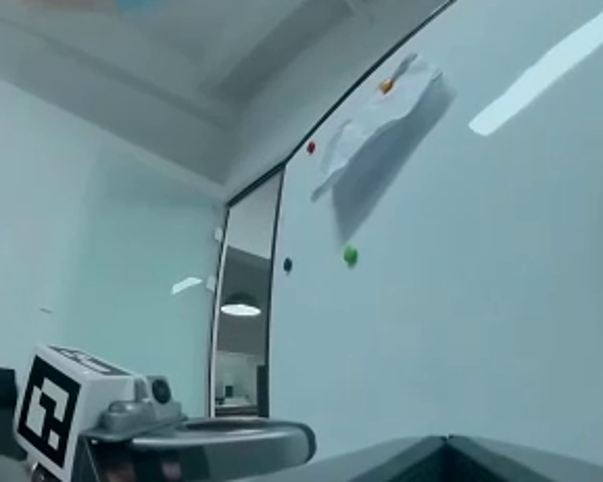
1. Can you tell if pixel <295, 359> is closer to the camera than pixel <190, 261>? (Y/N)
Y
2. Need depth of pixel <318, 63> from the camera. (Unit: centimeters)
207.4
3. Pixel <249, 138> farther than pixel <516, 197> by, in centimeters?
216.1
4. Determine whether pixel <263, 451> is positioned at a distance of less than 30 cm from the camera. (Y/N)
Y
5. How much distance separates the camera from pixel <418, 266>, in centimeters?
35.7
